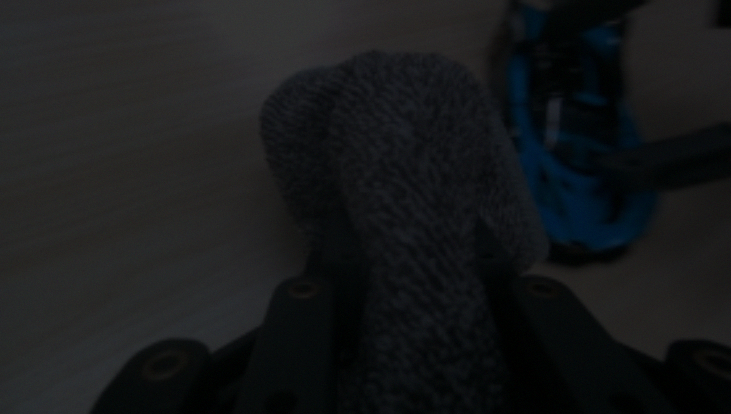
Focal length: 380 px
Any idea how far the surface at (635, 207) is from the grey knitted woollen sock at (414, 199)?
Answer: About 11.9 cm
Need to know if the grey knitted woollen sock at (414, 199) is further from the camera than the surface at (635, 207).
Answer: No
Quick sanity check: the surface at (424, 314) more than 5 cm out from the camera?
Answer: Yes
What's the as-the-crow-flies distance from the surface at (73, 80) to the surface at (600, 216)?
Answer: About 22.5 cm
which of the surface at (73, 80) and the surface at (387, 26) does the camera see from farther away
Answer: The surface at (387, 26)
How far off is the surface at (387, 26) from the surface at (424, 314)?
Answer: About 19.3 cm
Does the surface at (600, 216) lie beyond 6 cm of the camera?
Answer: Yes
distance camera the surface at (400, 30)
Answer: About 21.5 cm
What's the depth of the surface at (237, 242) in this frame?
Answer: About 13.8 cm
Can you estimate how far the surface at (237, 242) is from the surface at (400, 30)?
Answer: About 15.4 cm
